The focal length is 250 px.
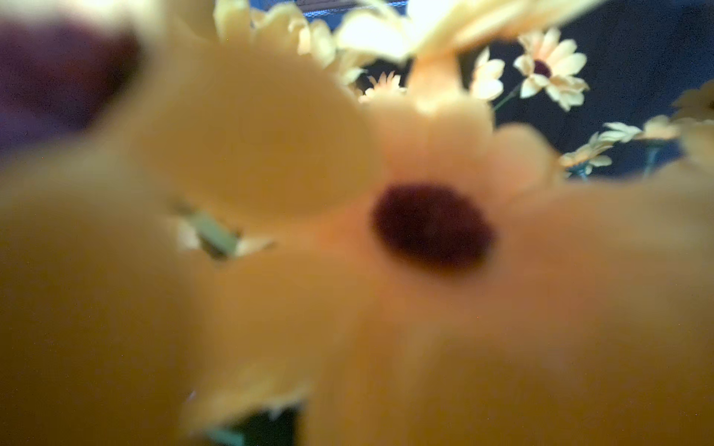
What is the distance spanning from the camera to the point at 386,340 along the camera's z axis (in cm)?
7.0

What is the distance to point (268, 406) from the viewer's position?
64 millimetres

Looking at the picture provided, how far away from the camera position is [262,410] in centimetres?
6.1

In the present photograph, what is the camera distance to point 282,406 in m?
0.06

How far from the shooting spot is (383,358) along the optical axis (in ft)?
0.23

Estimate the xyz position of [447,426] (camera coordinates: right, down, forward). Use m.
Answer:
(0.024, 0.046, 0.059)

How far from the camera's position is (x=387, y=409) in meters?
0.06

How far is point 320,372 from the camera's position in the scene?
67 mm

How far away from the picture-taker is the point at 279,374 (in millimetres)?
66

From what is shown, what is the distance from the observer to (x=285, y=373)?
6.7 cm
